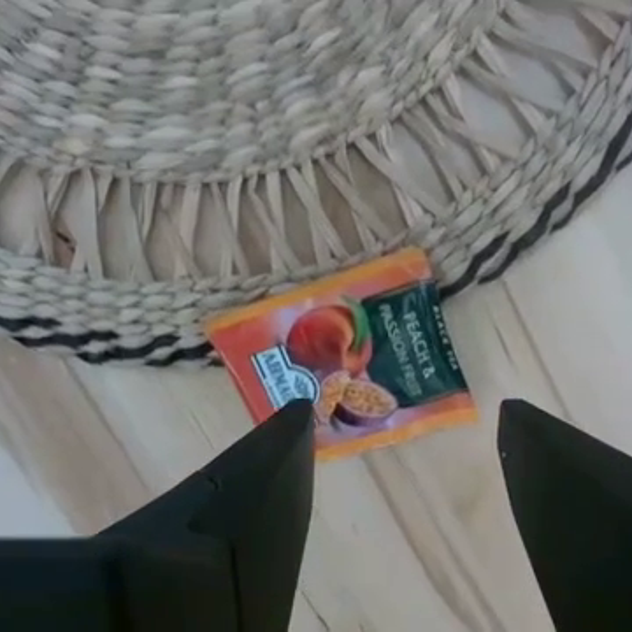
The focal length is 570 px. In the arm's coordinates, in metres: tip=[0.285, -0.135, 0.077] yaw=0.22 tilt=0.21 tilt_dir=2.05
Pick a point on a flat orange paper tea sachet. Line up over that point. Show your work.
Flat orange paper tea sachet: pixel (348, 359)
Spot straight below the gripper: (398, 339)
Gap right in the picture ≈ -0.016 m
Gap up in the picture ≈ -0.007 m
Picture right, in the arm's axes = (cos(yaw), sin(yaw)) = (cos(0.22), sin(0.22)) = (0.976, 0.218)
Picture up, in the arm's axes = (-sin(yaw), cos(yaw)) = (-0.218, 0.976)
Move = gap right × picture right + gap up × picture up = -0.016 × (0.976, 0.218) + (-0.007) × (-0.218, 0.976) = (-0.014, -0.010) m
New position = tip + move = (0.285, -0.135) + (-0.014, -0.010) = (0.271, -0.145) m
Length of the move = √((-0.014)² + (-0.010)²) = 0.017 m
Lined up before moving (within 0.02 m)? 0.017 < 0.02, so yes
